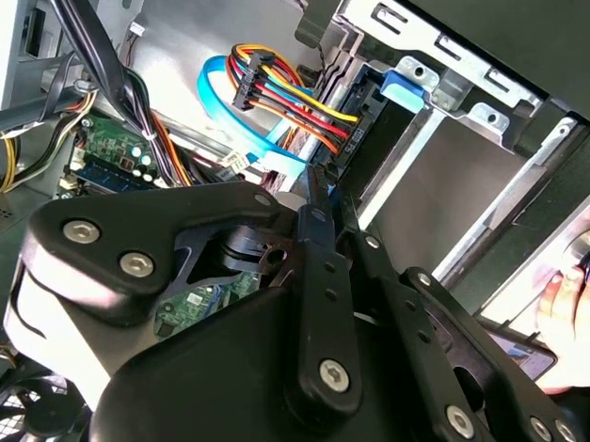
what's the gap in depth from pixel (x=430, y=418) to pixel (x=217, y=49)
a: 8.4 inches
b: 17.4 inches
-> a: 8.4 inches
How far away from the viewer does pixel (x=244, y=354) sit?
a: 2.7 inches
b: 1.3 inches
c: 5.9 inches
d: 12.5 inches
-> a: 2.7 inches
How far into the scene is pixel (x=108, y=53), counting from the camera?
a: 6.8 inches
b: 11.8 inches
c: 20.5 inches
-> a: 6.8 inches
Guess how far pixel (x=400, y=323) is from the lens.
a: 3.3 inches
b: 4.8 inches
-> a: 3.3 inches
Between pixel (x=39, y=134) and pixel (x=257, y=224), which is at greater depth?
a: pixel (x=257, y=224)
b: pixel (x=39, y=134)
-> b: pixel (x=39, y=134)
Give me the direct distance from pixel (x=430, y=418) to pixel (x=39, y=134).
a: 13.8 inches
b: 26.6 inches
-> a: 13.8 inches
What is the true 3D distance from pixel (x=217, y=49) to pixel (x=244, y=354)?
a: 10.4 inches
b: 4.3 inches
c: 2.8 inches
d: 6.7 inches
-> a: 10.4 inches
